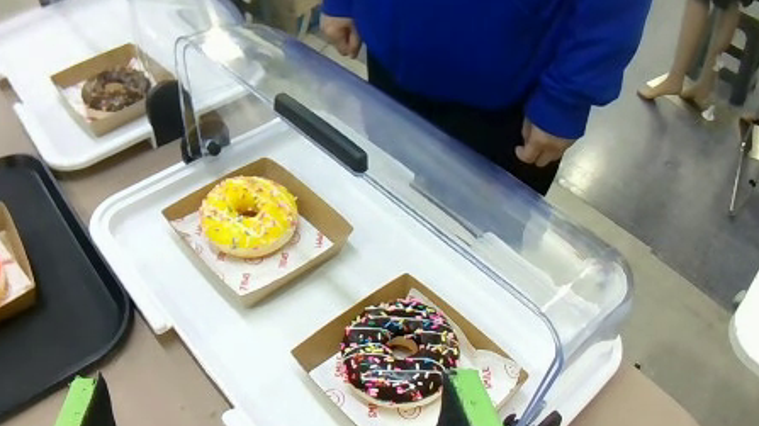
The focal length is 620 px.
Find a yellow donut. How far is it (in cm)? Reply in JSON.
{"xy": [248, 213], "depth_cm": 59.6}
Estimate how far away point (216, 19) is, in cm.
60.6
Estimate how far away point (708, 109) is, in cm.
196.3
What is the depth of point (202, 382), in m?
0.490
